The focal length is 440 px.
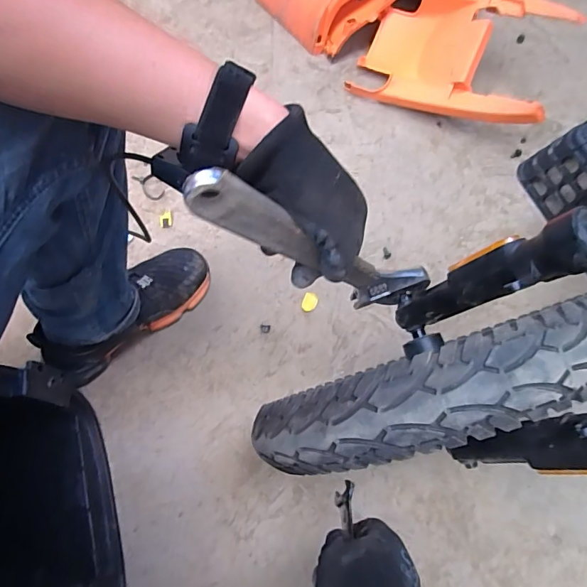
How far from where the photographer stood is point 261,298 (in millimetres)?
707

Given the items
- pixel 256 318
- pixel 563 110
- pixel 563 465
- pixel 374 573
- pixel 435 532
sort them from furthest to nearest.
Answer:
pixel 563 110, pixel 256 318, pixel 435 532, pixel 563 465, pixel 374 573

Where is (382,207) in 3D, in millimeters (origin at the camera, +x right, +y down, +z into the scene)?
(158, -153, 780)

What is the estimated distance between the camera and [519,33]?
948mm

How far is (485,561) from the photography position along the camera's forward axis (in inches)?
22.07

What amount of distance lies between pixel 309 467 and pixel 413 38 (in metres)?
0.841

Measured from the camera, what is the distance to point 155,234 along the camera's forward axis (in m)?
0.756

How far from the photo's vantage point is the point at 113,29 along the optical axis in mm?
246

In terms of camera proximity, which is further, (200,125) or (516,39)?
(516,39)

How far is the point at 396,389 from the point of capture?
11.32 inches

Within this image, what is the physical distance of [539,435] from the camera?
0.361 m

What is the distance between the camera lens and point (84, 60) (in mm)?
244

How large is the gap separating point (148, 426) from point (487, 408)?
19.51 inches

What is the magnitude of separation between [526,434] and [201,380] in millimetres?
438

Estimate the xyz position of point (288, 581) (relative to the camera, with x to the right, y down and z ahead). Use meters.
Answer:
(-0.006, 0.357, 0.547)

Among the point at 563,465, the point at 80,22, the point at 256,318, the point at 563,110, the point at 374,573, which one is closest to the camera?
the point at 80,22

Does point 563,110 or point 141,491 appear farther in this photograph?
point 563,110

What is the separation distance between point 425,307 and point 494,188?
496mm

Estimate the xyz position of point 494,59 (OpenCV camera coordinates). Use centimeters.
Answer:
(42.5, -49.4, 93.1)

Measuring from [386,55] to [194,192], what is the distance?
30.99 inches

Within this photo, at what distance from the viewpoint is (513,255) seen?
35.1 cm

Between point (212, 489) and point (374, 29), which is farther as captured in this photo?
point (374, 29)

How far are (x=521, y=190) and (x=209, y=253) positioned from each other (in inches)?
22.41
